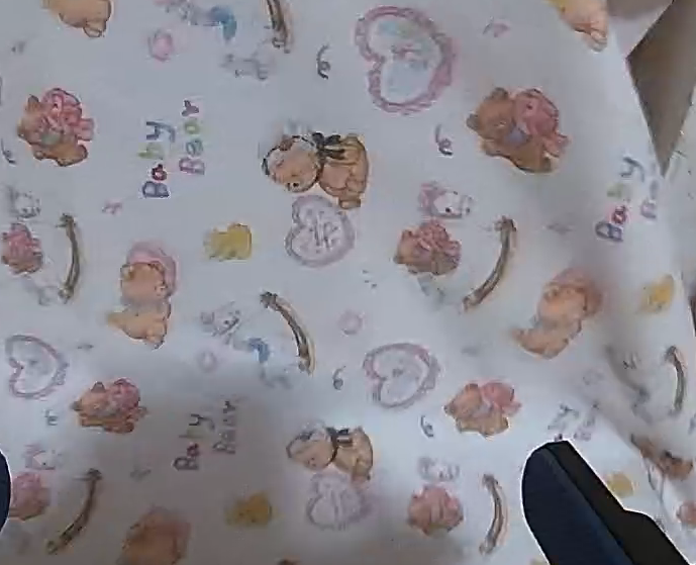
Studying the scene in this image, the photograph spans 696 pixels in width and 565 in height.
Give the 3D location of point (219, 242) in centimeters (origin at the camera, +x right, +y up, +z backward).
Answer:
(-4.9, 1.5, -23.4)

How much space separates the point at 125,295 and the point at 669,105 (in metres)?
0.345

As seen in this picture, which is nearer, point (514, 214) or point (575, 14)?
point (575, 14)

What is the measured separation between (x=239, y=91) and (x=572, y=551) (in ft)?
0.570

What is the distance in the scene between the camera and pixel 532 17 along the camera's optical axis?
0.174 metres

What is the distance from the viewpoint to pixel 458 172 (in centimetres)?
21.4

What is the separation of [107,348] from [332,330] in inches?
3.92

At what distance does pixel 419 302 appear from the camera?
24.6 cm

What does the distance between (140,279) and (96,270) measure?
19mm

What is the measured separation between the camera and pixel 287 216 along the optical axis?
0.229m

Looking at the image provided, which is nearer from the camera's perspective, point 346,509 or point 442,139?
point 442,139

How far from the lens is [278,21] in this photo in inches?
7.49

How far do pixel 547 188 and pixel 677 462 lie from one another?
15.9cm

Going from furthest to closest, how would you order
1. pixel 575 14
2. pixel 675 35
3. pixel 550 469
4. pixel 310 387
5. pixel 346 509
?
pixel 675 35 > pixel 310 387 > pixel 346 509 > pixel 575 14 > pixel 550 469

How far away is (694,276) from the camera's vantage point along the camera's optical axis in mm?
394

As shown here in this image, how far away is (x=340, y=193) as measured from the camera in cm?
22.3

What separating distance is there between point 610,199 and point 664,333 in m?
0.062

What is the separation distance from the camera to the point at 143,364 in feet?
0.859

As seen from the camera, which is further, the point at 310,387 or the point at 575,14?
the point at 310,387

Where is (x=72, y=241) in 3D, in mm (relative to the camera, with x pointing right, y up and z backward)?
(-111, 17, -233)

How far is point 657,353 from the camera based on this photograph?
0.224 m

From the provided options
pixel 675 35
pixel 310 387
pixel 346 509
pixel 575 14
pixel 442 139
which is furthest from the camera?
pixel 675 35

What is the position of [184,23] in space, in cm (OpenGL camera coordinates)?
(-5.4, 8.7, -19.2)
